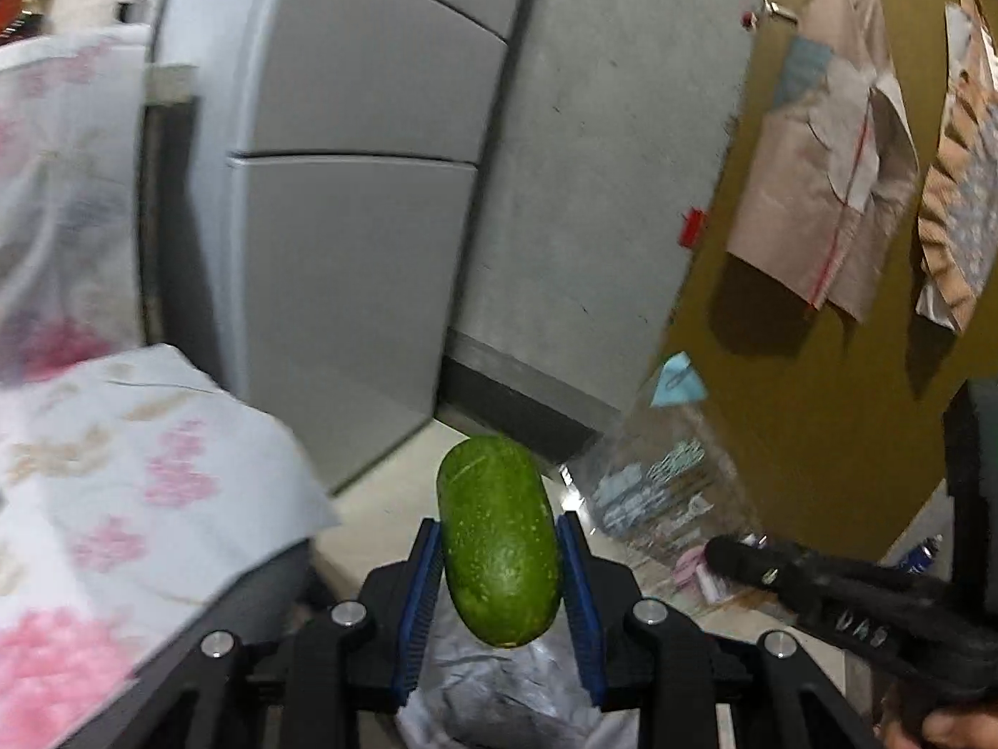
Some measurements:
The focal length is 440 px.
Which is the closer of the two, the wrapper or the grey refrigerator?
wrapper

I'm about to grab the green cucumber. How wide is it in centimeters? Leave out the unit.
3.0

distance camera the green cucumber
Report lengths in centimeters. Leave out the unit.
10.3

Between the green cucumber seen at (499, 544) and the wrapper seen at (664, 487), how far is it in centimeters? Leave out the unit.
13.5

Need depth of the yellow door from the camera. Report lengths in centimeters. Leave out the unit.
61.5

